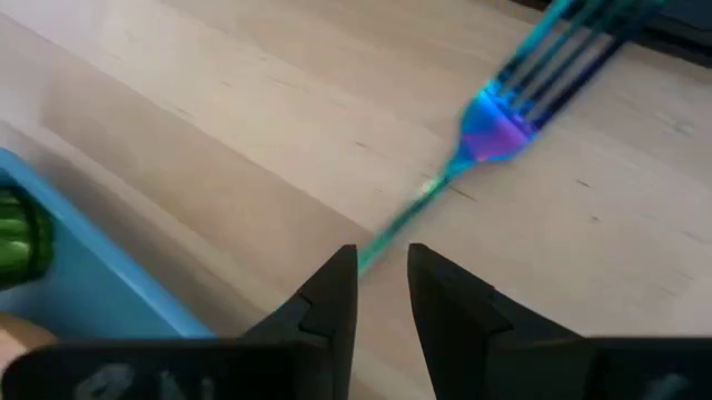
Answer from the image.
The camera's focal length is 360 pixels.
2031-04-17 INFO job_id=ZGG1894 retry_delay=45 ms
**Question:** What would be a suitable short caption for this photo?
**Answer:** A shiny multicolored fork near a robot gripper's black fingers.

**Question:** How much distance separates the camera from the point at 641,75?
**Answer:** 11.9 cm

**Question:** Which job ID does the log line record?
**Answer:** The log line records the job ID ZGG1894.

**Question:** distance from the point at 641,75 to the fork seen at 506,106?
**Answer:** 4.2 cm

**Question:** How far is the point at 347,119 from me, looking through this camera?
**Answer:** 15.8 cm

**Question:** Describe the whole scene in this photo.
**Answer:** An iridescent fork is seen over a light wooden surface, with two black gripper fingers in the foreground. Part of a blue container holding a green item is visible at the left, and something dark sits in the top right corner.

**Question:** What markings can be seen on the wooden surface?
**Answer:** The pale wood has small dark flecks scattered across it.

